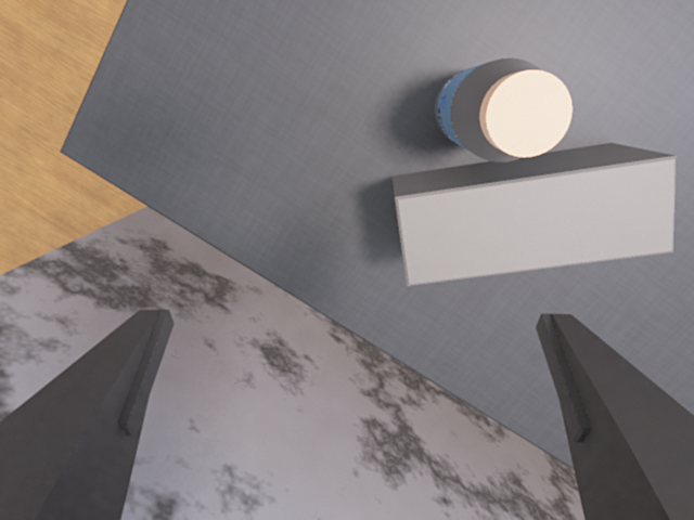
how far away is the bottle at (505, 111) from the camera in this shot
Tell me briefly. The camera is 18.2 centimetres from the bottle at (505, 111).
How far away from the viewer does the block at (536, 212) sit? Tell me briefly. The camera is 24.4 centimetres from the block at (536, 212).
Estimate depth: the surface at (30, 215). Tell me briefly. Maybe 114.4 centimetres.
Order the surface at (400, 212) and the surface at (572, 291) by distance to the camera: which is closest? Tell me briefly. The surface at (400, 212) is nearer the lens.
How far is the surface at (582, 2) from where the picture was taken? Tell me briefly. It's about 27.9 centimetres away.
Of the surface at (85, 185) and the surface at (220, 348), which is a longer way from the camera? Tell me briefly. That's the surface at (85, 185).
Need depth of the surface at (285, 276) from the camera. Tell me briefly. Estimated at 34.0 centimetres.
